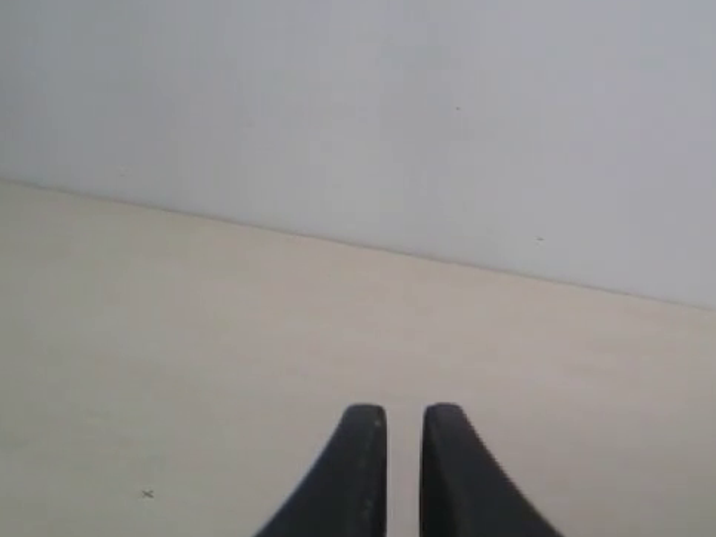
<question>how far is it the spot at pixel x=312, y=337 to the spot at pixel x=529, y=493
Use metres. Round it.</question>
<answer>They're about 0.24 m apart.</answer>
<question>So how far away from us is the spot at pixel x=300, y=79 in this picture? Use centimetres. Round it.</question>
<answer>That's 75 cm.</answer>
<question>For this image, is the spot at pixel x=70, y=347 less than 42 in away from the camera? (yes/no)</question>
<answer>Yes.</answer>
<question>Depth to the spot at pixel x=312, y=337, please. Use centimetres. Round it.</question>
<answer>The depth is 64 cm.</answer>
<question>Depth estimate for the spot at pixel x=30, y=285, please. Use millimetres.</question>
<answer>Around 723 mm.</answer>
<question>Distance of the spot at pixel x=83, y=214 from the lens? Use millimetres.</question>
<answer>Looks like 875 mm.</answer>
